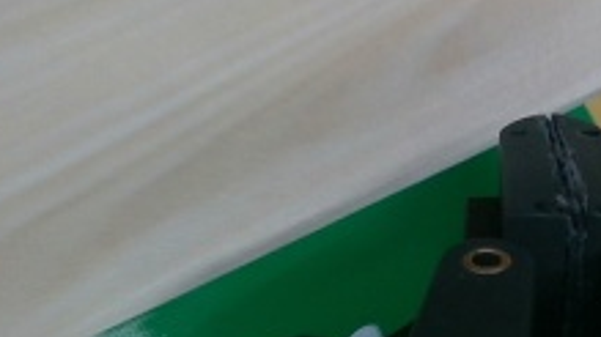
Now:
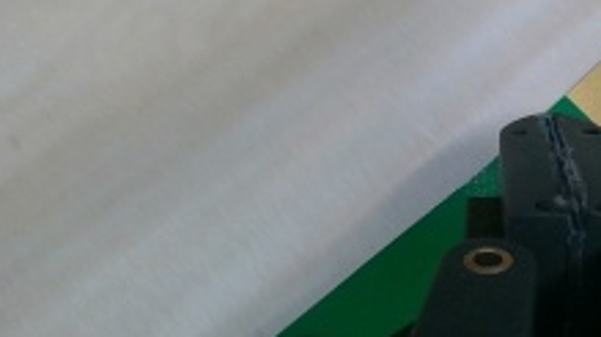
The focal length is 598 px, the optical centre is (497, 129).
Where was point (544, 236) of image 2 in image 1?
on the gripper
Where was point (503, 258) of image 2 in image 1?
on the gripper
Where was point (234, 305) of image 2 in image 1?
out of view
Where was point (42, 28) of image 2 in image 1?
out of view
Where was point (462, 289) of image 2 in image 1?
on the gripper
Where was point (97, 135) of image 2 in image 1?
out of view
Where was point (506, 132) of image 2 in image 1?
on the gripper
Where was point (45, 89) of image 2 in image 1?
out of view
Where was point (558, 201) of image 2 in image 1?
on the gripper
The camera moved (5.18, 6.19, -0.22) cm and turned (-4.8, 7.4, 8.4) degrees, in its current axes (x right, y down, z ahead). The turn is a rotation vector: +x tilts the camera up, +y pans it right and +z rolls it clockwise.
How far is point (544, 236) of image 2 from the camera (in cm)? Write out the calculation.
Same point in image 1: it moves with the camera, so can't triangulate
Depth ≈ 7.7 cm
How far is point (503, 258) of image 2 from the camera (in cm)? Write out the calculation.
Same point in image 1: it moves with the camera, so can't triangulate
Depth ≈ 7.1 cm
